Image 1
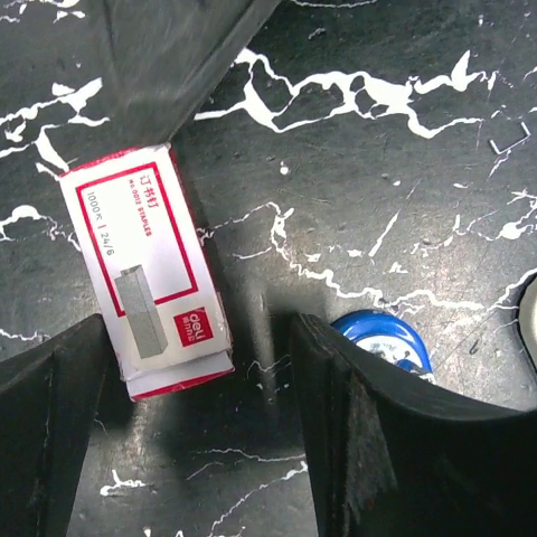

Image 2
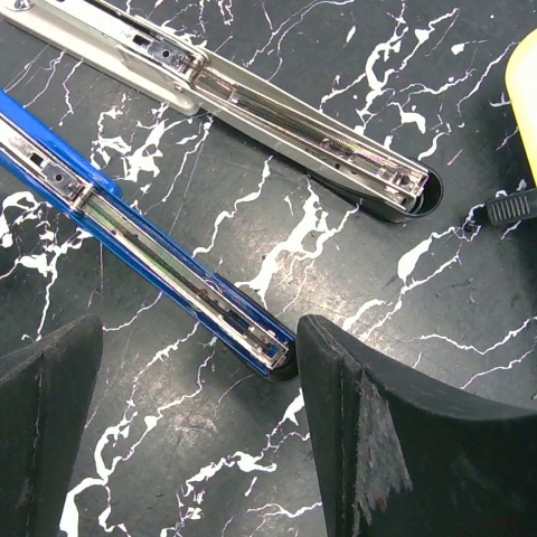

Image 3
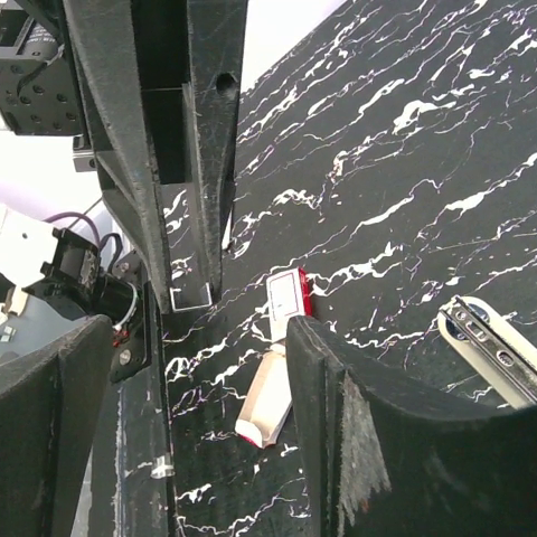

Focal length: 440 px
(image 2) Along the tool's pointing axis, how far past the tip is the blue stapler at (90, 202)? It's 95 millimetres.
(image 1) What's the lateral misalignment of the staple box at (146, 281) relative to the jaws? Something like 16 millimetres left.
